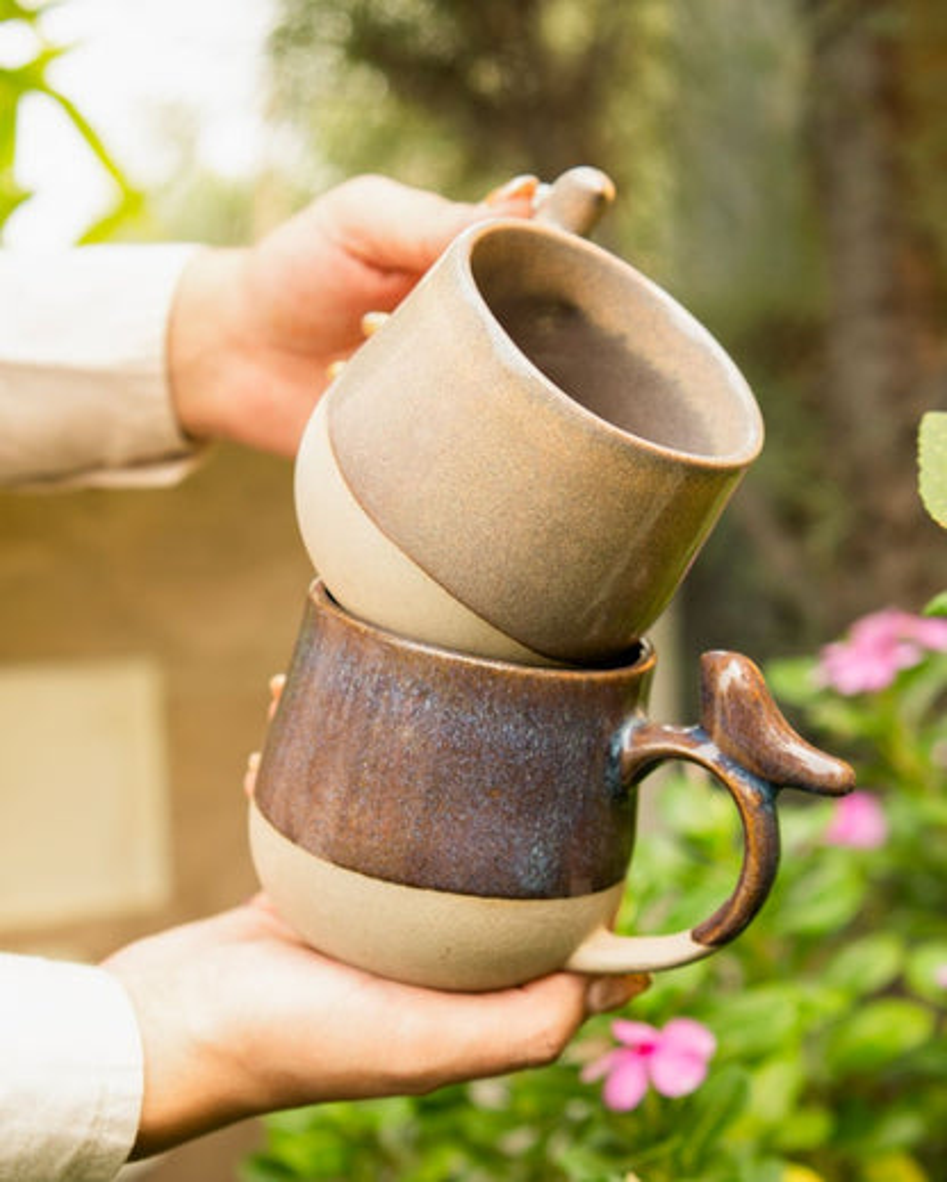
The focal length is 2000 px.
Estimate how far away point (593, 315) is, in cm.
50.0
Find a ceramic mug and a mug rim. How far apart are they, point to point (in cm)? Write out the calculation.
Ceramic mug: at (492, 802), depth: about 46.5 cm
Mug rim: at (486, 663), depth: about 46.0 cm
Difference in the image plane: about 3.2 cm
Depth difference = 46.5 - 46.0 = 0.5 cm
Total distance = sqrt(difference in the image plane^2 + depth difference^2) = sqrt(3.2^2 + 0.5^2) = 3.2 cm
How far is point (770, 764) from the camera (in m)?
0.46
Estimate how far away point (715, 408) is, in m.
0.48
